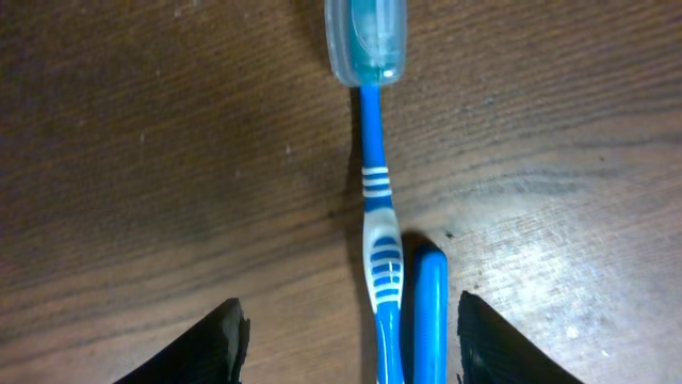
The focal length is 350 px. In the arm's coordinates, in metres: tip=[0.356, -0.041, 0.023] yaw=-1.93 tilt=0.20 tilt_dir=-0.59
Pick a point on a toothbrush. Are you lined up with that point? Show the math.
Toothbrush: pixel (383, 251)
Where the gripper would land: (333, 265)
Error right in the image ≈ 0.016 m
Error up in the image ≈ 0.011 m
Image right, in the arm's axes = (cos(yaw), sin(yaw)) = (cos(-1.93), sin(-1.93)) = (-0.352, -0.936)
Image up, in the arm's axes = (-sin(yaw), cos(yaw)) = (0.936, -0.352)
Move = error right × image right + error up × image up = 0.016 × (-0.352, -0.936) + 0.011 × (0.936, -0.352) = (0.005, -0.019) m
Goal = tip + move = (0.356, -0.041) + (0.005, -0.019) = (0.361, -0.060) m
Distance to move = √(0.005² + (-0.019)²) = 0.01965 m
Lined up (within 0.02 m)? 0.01965 < 0.02, so yes
